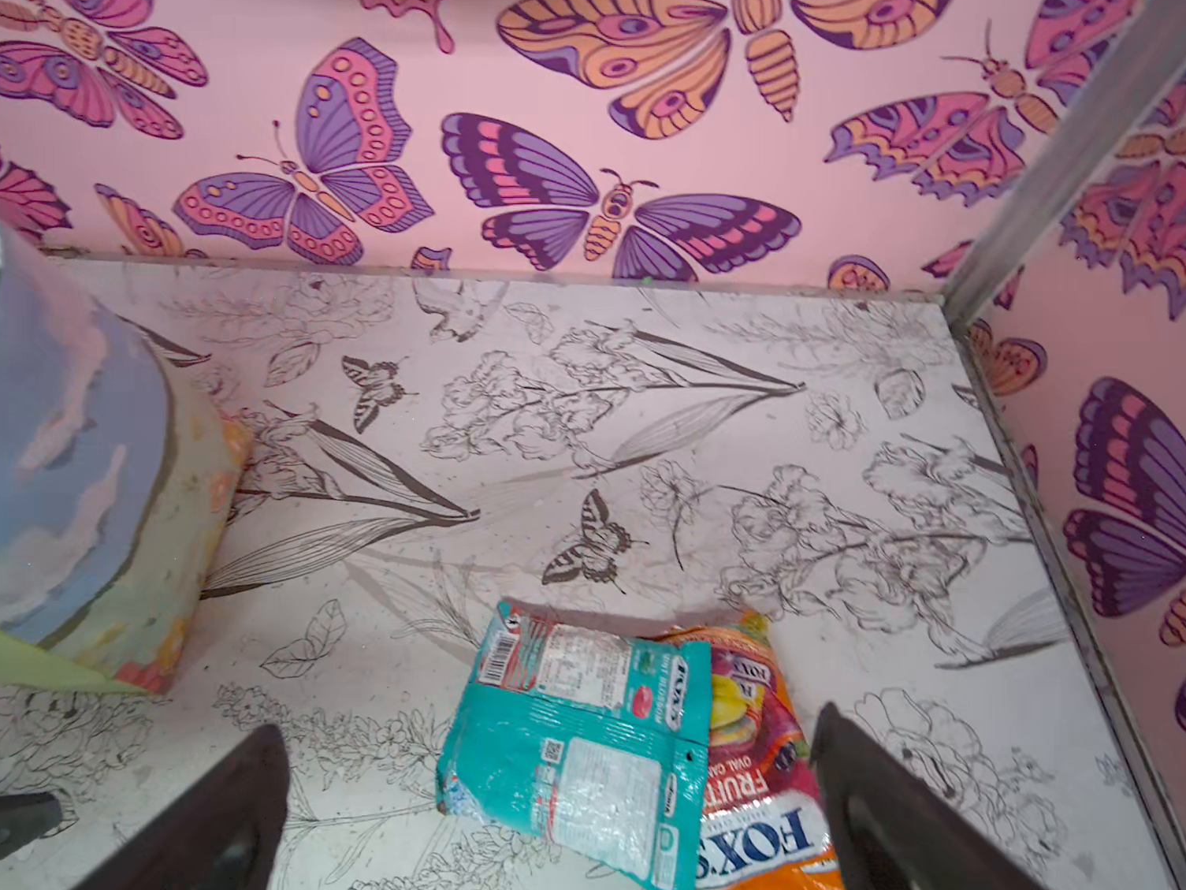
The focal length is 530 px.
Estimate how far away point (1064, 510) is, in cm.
47.9
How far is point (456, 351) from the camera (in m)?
0.556
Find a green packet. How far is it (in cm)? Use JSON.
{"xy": [576, 754], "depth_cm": 32.9}
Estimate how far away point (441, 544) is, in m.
0.446
